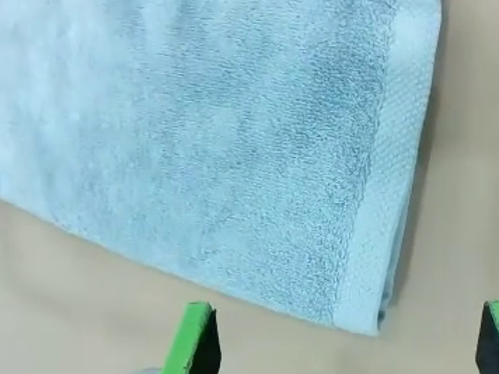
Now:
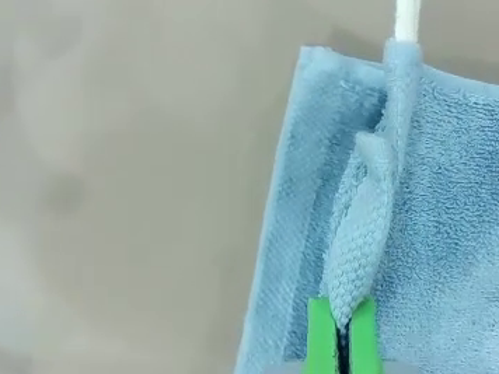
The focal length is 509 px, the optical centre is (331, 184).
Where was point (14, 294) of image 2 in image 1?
out of view
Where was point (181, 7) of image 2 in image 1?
out of view
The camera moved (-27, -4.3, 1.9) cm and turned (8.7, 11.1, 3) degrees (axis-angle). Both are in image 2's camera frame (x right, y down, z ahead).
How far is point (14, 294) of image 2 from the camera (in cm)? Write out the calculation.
In image 1: out of view, so can't triangulate
Depth by eye ≈ 25.1 cm
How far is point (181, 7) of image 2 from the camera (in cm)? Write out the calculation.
In image 1: out of view, so can't triangulate
Depth by eye ≈ 22.1 cm
